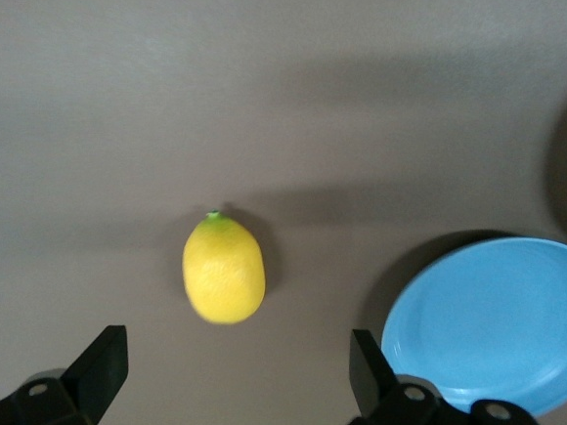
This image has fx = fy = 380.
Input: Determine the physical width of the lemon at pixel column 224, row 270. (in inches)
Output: ~2.4 in
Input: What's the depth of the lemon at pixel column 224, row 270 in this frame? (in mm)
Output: ~268 mm
